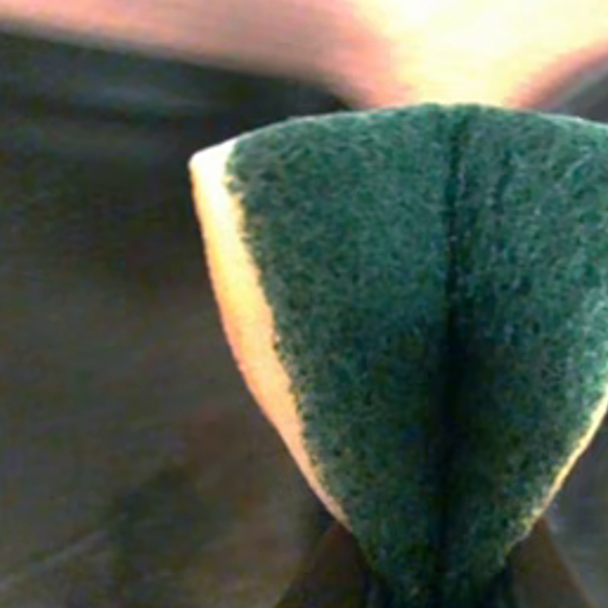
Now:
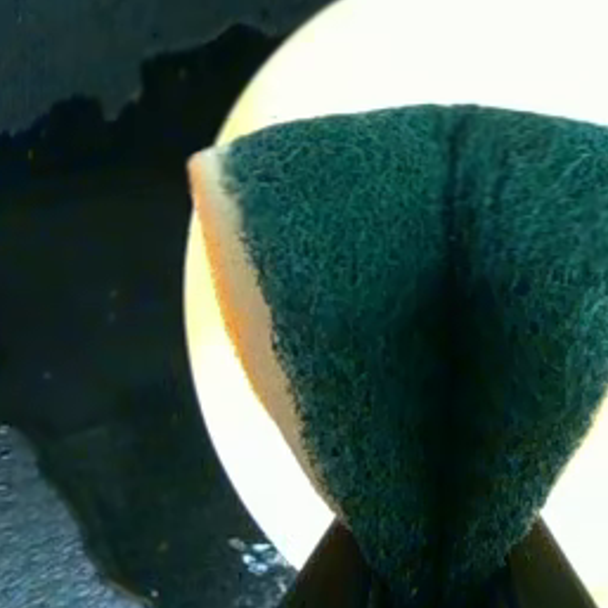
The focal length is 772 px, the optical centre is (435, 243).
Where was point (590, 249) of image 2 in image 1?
moved
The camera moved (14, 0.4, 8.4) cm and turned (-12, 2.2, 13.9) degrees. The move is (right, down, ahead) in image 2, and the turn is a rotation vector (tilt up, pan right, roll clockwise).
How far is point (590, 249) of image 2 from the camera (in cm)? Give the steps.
Match in image 1: it moved, so can't triangulate
Depth by eye ≈ 8.3 cm
